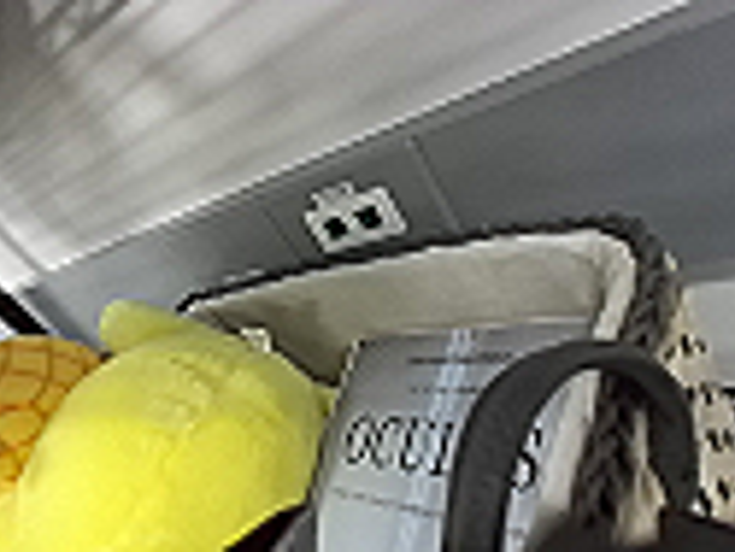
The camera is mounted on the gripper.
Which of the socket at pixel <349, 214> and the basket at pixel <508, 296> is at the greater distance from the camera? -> The socket.
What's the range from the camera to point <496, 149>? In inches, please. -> 10.8 inches.
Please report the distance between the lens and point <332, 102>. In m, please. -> 0.354 meters.
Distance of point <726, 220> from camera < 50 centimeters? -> Yep.
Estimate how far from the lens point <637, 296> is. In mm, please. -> 171 millimeters.
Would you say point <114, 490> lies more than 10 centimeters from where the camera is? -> Yep.
